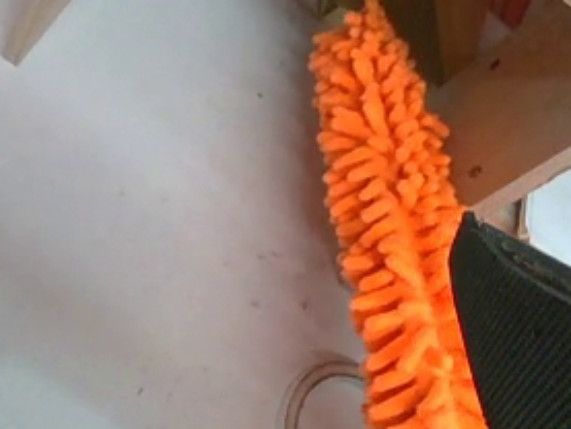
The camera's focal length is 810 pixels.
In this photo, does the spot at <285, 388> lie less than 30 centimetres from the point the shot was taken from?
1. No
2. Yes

1.

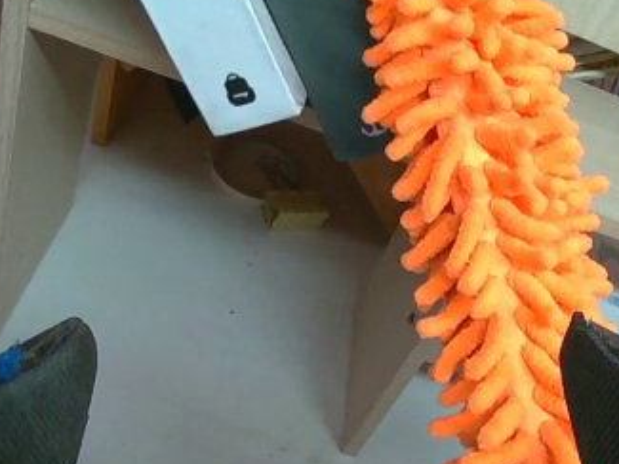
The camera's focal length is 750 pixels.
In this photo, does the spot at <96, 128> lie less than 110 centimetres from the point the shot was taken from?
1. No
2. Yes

2.

